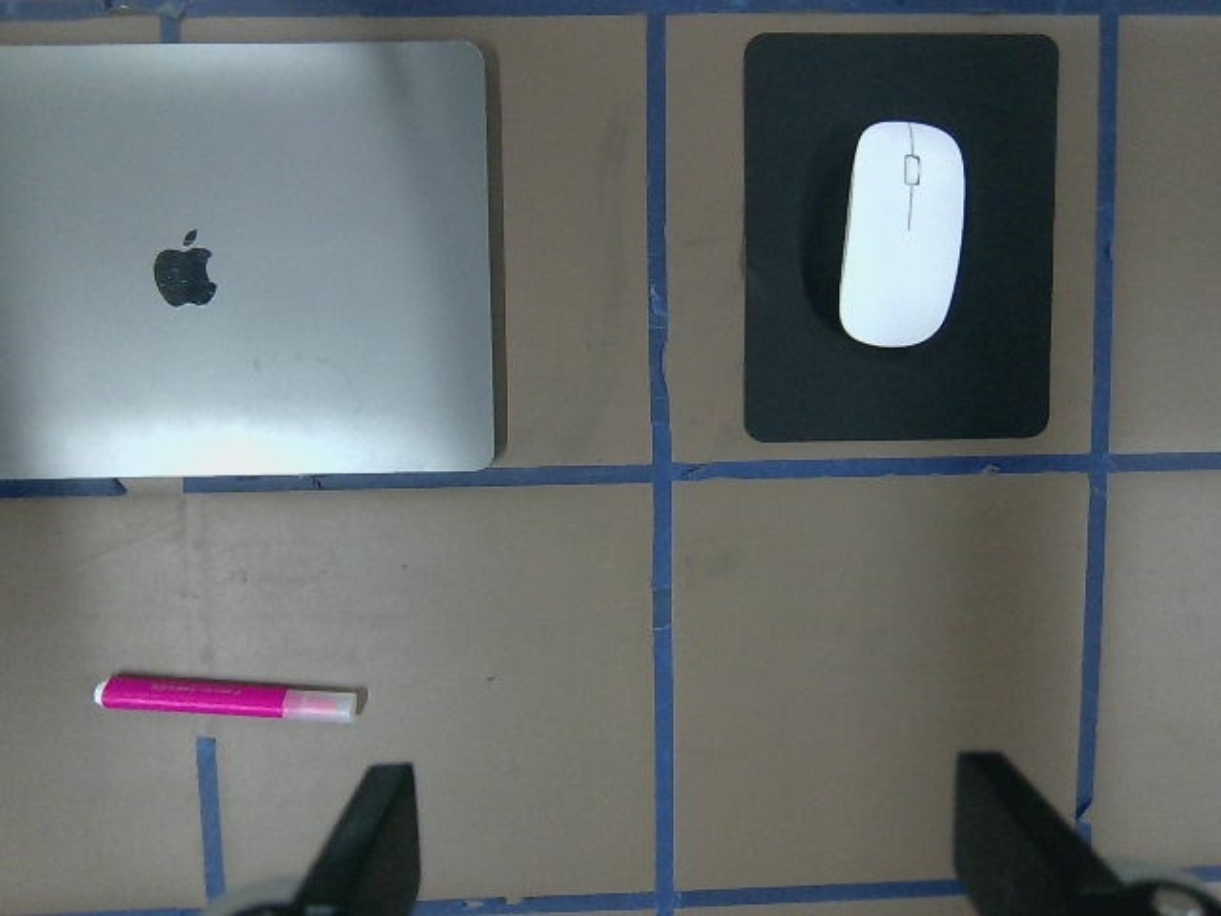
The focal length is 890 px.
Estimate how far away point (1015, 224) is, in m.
0.47
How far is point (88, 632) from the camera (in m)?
0.47
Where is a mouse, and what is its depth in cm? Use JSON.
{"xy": [909, 182], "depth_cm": 44.0}
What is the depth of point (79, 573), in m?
0.47
